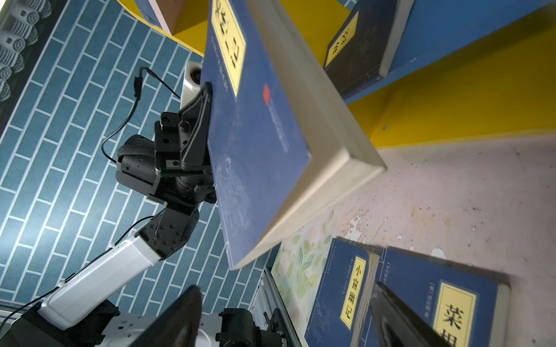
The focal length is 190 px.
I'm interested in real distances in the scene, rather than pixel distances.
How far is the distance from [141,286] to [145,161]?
21.83 inches

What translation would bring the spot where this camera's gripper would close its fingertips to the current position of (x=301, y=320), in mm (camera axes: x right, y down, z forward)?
(41, 225, 318)

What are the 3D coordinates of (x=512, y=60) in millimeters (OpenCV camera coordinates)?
(256, -128, 219)

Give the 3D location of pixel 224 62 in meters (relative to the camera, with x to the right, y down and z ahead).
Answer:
(-0.039, -0.075, 0.131)

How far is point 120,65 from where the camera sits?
0.58m

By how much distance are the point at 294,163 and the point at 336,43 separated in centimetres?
34.6

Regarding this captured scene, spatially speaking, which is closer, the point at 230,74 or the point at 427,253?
the point at 230,74

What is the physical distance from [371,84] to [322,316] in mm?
349

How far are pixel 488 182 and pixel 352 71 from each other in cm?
18.7

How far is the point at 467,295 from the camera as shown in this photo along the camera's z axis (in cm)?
17.7

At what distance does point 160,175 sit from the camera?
221 mm

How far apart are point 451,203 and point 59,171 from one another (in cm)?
88.9

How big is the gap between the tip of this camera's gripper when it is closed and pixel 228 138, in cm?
9.3

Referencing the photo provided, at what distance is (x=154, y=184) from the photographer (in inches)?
10.60

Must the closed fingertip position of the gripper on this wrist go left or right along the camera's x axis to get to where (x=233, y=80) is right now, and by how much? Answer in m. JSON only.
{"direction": "left", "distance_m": 0.029}

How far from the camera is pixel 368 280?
0.910 feet

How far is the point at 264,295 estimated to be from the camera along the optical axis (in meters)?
0.63

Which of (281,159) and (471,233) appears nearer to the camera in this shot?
(281,159)

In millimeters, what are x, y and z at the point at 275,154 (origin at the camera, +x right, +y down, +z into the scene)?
(-3, -9, 75)

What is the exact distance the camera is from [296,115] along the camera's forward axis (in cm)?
6.7

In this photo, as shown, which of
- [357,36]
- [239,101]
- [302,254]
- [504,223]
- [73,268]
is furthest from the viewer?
[73,268]

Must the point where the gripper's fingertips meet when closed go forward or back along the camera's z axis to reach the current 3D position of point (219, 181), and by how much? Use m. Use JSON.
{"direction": "forward", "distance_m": 0.065}

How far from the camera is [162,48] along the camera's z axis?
1.999 feet

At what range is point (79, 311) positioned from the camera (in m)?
0.28

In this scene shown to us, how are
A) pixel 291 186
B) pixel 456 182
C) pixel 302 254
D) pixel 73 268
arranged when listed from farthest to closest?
pixel 73 268 → pixel 302 254 → pixel 456 182 → pixel 291 186

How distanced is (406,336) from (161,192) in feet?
0.98

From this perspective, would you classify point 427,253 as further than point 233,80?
Yes
